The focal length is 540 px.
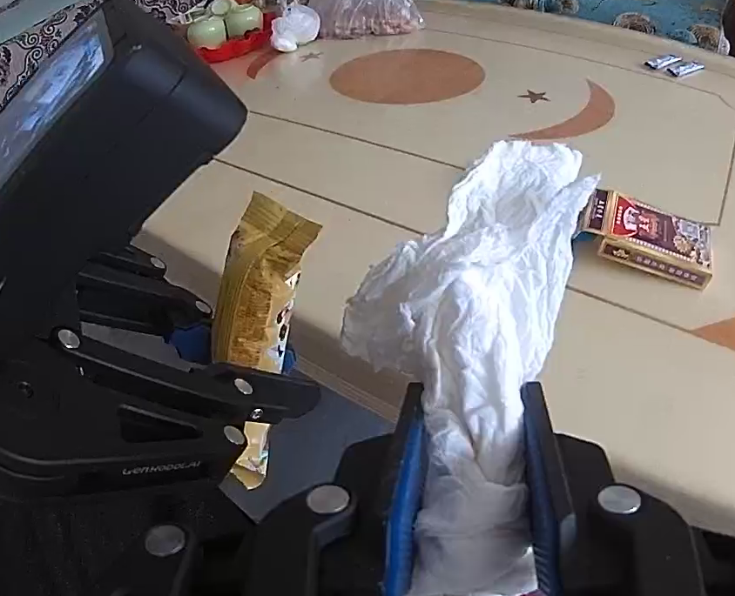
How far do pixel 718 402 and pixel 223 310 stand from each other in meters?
0.289

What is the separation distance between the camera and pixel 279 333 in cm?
19.5

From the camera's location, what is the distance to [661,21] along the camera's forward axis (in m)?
0.999

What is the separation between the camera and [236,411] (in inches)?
6.49

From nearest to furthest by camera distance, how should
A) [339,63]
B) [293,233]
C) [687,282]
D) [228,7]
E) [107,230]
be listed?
[107,230] → [293,233] → [687,282] → [339,63] → [228,7]

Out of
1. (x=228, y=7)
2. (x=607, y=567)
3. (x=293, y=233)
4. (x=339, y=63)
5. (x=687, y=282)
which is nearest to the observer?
(x=607, y=567)

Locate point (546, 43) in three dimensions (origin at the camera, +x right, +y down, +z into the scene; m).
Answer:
(0.264, -0.395, 0.724)

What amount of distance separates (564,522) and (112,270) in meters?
0.172

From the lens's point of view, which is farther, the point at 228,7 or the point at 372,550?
the point at 228,7

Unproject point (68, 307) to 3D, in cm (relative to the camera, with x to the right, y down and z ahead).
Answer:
(-8.7, 0.4, 13.7)

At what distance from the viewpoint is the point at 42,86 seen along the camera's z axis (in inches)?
3.96

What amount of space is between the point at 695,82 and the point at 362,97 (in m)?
0.465

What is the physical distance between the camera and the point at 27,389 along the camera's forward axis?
0.107m

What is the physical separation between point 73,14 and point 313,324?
1.755 metres

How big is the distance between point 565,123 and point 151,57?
538 mm

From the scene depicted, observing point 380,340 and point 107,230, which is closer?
point 107,230

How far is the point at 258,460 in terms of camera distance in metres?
0.202

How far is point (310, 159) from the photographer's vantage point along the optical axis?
53.4 centimetres

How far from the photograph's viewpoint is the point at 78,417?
11.2 cm

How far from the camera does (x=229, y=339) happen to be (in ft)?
0.616

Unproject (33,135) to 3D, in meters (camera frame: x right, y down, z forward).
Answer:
(-0.065, -0.028, 0.083)

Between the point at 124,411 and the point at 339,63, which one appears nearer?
the point at 124,411

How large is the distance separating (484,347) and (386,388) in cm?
25.3
